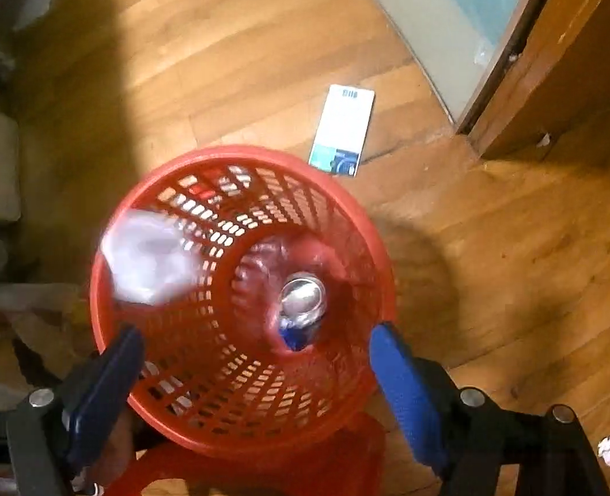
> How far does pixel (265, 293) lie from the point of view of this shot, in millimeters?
538 mm
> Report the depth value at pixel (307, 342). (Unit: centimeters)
50.4 cm
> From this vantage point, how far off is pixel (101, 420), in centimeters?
7.4 cm
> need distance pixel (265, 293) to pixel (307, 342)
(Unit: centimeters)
10.0 cm
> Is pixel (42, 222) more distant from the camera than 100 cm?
no
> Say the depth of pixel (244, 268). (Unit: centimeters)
54.2 cm
